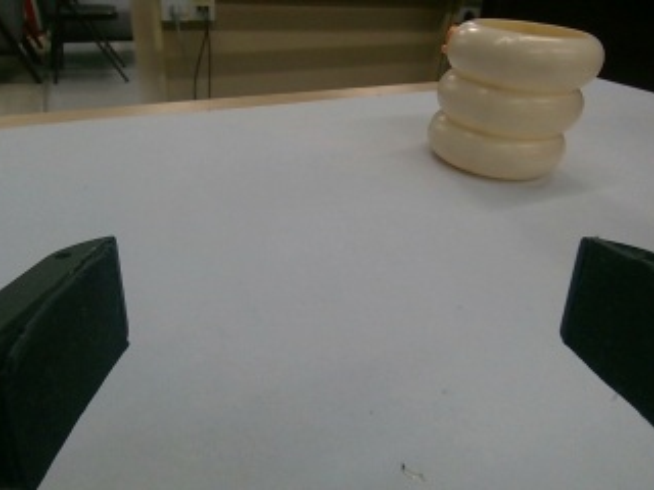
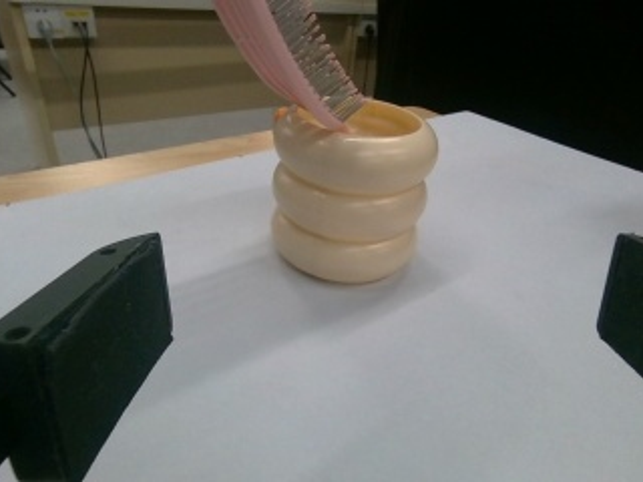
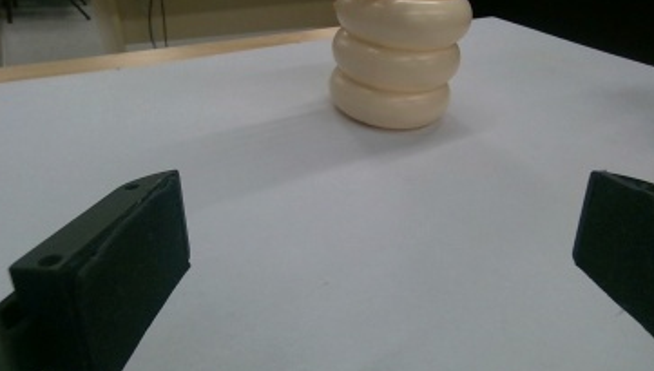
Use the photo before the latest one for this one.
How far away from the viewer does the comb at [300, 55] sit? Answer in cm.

20.8 cm

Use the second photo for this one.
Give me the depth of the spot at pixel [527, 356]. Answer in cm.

24.8 cm

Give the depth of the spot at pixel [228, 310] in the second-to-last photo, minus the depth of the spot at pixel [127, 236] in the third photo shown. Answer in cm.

19.4 cm

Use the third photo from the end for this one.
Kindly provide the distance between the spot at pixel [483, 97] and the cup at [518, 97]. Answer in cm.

2.2 cm

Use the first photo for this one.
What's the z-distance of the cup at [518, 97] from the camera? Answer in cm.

30.8 cm

